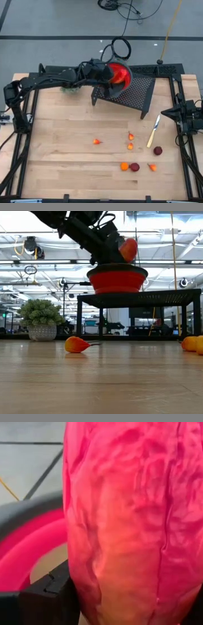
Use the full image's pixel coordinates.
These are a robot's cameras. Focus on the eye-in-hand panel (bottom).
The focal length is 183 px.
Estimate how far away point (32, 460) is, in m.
2.38
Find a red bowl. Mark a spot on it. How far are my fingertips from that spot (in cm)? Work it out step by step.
Where the fingertips would meet: pixel (124, 557), depth ~ 11.0 cm
Red bowl: pixel (10, 557), depth ~ 16.8 cm
Ahead = object depth - fingertip depth = 16.8 - 11.0 = 5.8 cm
Right of the fingertips ~ -10.0 cm
Down from the fingertips ~ 1.1 cm
Straight-line distance = sqrt(ahead**2 + right**2 + down**2) = sqrt(5.8**2 + (-10.0)**2 + 1.1**2) = 11.6 cm
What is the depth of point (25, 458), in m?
2.43
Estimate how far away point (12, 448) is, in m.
2.67
